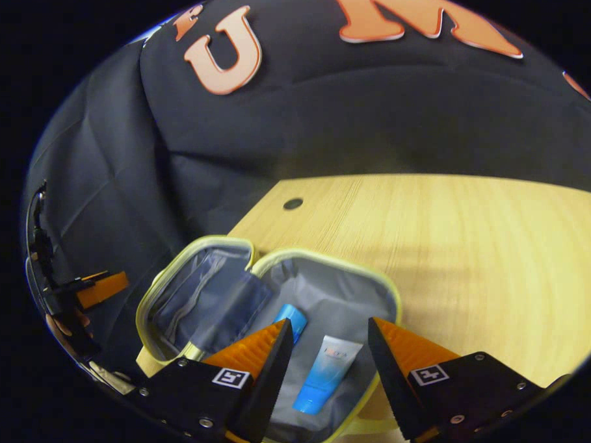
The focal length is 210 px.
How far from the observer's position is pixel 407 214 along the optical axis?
356 mm

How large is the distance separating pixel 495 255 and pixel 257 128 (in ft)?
1.913

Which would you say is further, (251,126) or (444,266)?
(251,126)

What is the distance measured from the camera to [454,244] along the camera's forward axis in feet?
0.863

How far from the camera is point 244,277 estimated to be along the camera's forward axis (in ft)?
0.892

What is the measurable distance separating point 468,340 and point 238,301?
30.1 cm

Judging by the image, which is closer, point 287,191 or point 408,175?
point 408,175

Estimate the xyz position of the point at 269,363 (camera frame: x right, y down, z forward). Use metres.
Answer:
(-0.016, 0.079, 0.082)

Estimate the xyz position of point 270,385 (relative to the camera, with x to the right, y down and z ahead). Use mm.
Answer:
(-16, 88, 70)

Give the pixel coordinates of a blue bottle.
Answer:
[292,315]

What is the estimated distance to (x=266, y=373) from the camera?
0.236 ft

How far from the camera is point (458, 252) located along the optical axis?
9.80 inches

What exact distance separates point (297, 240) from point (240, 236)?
6.39 inches

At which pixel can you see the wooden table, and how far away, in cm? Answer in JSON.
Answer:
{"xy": [459, 252], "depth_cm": 24.8}

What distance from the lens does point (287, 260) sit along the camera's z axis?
0.970 ft

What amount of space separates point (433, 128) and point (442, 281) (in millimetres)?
316

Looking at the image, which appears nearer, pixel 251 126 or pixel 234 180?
pixel 251 126

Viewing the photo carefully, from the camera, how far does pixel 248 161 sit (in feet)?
1.912

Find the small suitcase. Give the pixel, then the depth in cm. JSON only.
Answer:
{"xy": [328, 259], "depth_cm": 25.4}

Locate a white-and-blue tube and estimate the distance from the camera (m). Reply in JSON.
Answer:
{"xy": [326, 375], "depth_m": 0.159}

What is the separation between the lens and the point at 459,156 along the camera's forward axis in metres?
0.312
